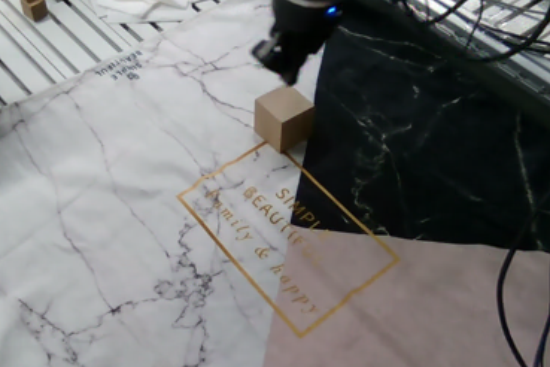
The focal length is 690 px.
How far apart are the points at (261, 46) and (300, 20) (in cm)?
6.2
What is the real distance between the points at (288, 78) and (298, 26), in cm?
12.3
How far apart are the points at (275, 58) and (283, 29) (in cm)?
4.1
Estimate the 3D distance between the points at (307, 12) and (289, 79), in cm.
14.5
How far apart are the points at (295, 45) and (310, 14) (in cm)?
6.6
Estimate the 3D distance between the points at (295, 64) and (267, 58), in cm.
6.7
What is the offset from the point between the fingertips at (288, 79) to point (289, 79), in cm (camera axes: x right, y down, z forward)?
0.1, 0.3, -1.7
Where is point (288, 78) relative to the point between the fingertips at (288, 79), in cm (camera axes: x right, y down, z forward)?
-0.1, 0.2, -1.8
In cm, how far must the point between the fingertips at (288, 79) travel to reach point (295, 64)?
4.8
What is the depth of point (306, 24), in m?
0.729
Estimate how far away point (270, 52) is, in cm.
77.7
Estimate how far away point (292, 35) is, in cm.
76.5
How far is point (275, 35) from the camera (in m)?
0.762
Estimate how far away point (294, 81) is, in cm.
86.0
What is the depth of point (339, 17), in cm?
80.4
